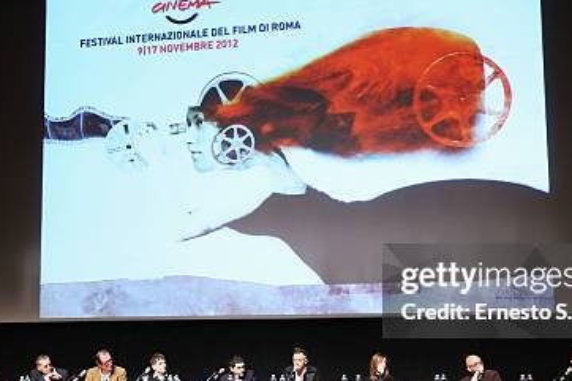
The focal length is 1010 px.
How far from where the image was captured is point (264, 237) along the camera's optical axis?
7802 mm

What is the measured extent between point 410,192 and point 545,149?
1.04 m

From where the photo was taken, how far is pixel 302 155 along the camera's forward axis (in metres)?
7.76

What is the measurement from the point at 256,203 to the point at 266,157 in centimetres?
36

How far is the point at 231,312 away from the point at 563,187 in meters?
2.66

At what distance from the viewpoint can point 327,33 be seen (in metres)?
7.77

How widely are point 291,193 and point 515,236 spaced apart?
5.64 ft

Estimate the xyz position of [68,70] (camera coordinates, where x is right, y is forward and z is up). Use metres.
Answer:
(-1.79, 8.34, 0.99)

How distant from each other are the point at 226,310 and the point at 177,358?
89cm

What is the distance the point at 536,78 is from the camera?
24.0 feet

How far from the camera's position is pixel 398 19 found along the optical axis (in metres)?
7.64

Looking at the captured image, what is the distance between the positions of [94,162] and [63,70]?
0.83m

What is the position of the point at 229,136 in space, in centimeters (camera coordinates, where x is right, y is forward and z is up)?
(-44, 792, 42)

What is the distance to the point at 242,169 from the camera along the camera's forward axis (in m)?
7.87

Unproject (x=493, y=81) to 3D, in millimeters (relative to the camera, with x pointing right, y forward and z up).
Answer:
(1522, 7375, 799)

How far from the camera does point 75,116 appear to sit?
326 inches

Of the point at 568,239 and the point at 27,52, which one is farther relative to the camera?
the point at 27,52

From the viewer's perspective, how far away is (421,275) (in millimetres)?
7437

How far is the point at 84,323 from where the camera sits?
28.3 feet
